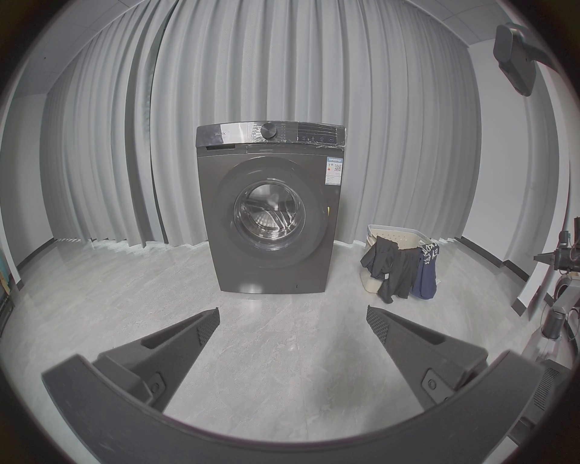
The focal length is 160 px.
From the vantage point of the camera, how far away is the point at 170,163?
1.01 meters

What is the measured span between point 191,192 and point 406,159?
188.3 centimetres

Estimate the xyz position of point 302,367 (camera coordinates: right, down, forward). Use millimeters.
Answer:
(49, 522, 485)

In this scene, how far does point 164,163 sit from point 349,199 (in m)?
1.56

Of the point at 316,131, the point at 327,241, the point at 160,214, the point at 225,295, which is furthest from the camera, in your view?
the point at 160,214

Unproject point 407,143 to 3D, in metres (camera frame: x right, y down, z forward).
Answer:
(1.032, -0.771, 1.063)

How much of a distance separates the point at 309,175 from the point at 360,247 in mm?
1062

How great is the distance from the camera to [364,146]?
104.7 centimetres

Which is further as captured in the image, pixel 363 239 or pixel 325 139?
pixel 363 239

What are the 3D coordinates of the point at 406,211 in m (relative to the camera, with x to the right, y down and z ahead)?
(1.124, -0.192, 1.298)

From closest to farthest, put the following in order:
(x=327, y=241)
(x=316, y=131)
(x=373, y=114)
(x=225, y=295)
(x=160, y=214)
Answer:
(x=316, y=131)
(x=327, y=241)
(x=225, y=295)
(x=373, y=114)
(x=160, y=214)

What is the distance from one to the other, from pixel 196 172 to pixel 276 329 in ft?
4.08

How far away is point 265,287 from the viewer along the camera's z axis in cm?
81.0

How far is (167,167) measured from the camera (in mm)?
1019

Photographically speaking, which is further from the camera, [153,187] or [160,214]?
[160,214]

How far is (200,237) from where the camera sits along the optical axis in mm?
1307

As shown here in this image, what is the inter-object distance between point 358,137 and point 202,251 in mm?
1571

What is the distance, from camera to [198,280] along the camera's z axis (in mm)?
907

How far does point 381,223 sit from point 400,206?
0.26m

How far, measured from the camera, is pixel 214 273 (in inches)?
38.72

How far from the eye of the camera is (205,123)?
92.8 centimetres

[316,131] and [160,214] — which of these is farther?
[160,214]

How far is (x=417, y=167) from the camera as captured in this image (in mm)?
1122
